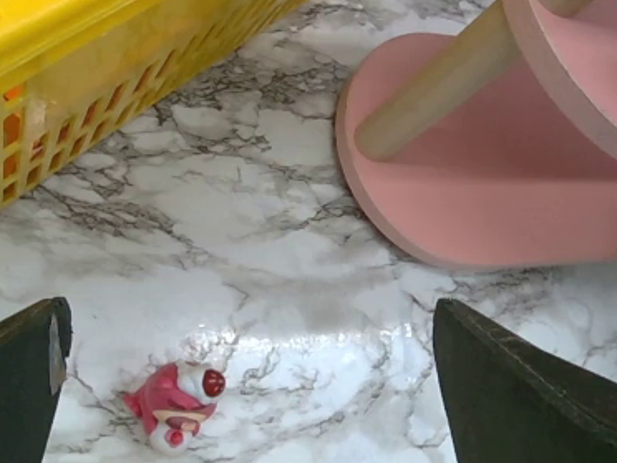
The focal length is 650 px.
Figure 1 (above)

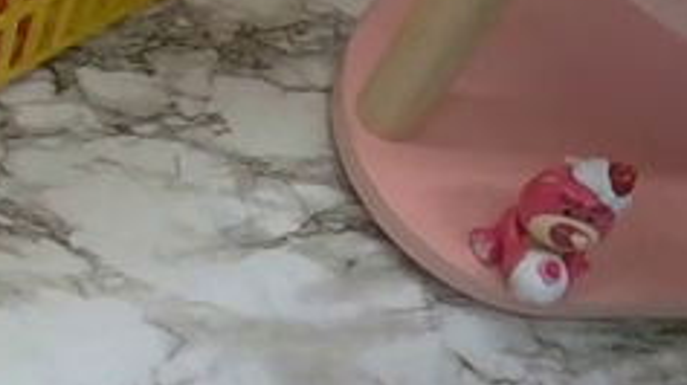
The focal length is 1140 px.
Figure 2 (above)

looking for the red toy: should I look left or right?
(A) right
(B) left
A
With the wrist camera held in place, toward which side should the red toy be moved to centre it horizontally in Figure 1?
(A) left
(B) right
B
